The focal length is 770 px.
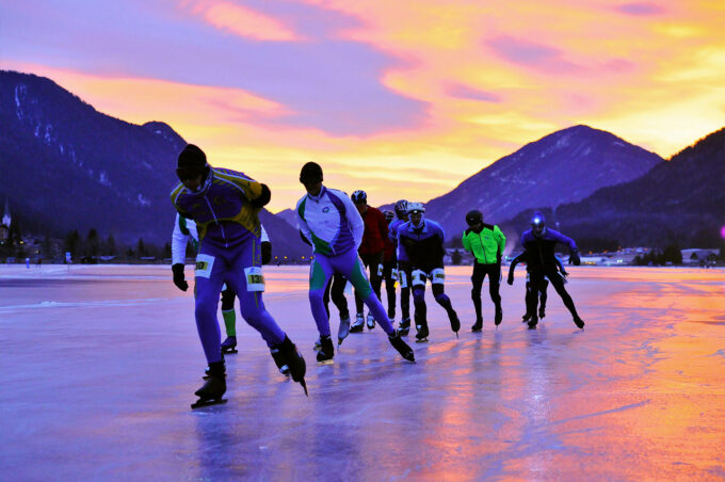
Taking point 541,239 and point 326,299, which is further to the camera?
point 541,239

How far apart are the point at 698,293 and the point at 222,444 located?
2066 centimetres

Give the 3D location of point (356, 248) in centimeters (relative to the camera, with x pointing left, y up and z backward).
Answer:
(6, -8, -791)

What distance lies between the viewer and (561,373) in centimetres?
697

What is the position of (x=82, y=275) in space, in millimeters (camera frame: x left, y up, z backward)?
(15475, -1916, -42562)

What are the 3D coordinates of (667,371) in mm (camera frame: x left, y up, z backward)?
(-2801, -1198, -7059)

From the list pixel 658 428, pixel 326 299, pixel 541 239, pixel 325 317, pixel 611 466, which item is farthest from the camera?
pixel 541 239

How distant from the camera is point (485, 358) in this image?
26.4 feet

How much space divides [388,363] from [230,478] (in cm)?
427

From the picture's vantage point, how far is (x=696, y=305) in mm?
16609

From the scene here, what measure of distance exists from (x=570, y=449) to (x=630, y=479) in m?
0.59

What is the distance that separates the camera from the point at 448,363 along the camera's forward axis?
7.74 meters

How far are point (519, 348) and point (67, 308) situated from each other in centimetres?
965

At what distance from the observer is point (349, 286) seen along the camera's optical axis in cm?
891

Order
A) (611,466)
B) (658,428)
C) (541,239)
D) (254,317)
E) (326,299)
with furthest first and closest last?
(541,239) → (326,299) → (254,317) → (658,428) → (611,466)

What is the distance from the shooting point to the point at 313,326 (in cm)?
1152

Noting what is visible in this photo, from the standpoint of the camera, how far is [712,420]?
16.1ft

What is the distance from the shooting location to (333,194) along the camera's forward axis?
25.1ft

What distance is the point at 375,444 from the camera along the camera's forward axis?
4.27 m

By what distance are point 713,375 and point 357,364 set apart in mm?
3272

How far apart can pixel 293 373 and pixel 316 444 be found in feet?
4.77

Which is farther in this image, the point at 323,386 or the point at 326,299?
the point at 326,299

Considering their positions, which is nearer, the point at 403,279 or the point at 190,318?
the point at 403,279
